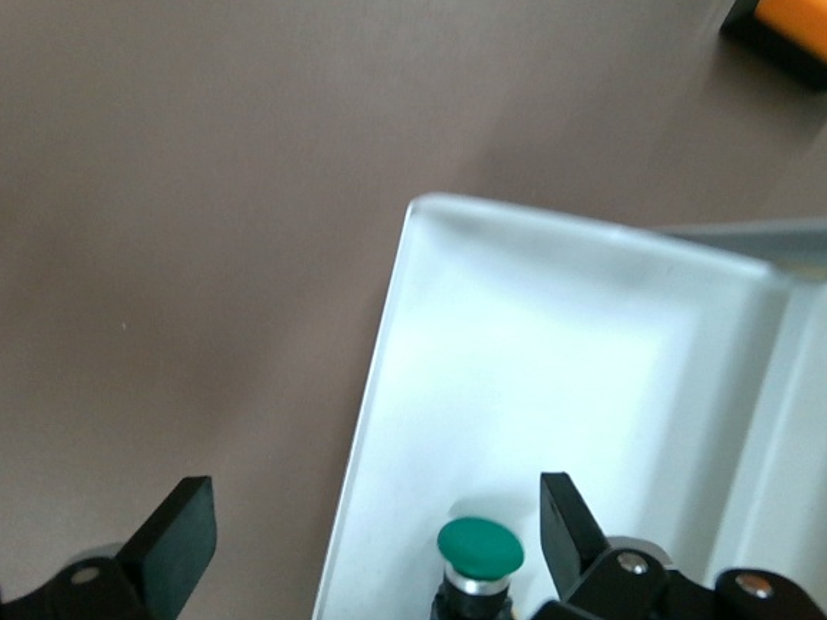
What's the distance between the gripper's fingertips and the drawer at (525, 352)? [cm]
11.8
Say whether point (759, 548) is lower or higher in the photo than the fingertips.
Lower.
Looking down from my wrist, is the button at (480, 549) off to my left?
No.
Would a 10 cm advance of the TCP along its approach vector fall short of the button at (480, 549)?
No.
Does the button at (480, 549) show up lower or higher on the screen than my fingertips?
Lower.
